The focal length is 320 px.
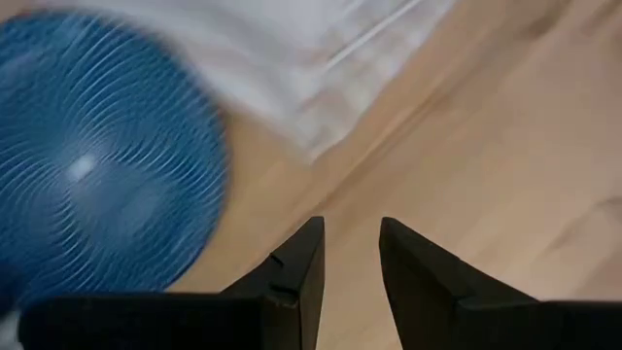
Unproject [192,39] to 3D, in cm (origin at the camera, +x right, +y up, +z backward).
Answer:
(-9.4, 10.7, -24.2)

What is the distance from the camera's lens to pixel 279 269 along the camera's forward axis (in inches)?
2.64

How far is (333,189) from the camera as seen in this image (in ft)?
0.855

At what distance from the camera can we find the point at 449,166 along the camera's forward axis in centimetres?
26.7

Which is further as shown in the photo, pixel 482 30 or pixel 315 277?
pixel 482 30

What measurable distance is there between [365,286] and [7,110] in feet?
1.023

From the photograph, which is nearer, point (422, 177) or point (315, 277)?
point (315, 277)

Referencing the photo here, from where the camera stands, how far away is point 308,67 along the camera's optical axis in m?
0.249

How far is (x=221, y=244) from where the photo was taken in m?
0.256

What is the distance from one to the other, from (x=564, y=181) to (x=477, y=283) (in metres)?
0.288

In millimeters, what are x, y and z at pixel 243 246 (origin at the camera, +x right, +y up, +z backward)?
(-57, -56, -257)

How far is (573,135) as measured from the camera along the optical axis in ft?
0.906

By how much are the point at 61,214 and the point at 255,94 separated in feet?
0.587

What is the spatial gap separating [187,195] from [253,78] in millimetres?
107

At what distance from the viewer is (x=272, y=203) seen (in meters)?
0.258

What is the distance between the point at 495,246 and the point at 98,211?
332 mm

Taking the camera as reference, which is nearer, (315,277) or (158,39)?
(315,277)

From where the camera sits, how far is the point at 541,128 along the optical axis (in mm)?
273

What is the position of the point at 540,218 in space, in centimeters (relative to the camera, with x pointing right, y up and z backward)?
(20.1, -3.6, -27.6)

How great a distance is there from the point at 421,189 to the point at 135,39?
0.257 m

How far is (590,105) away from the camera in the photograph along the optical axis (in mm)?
276
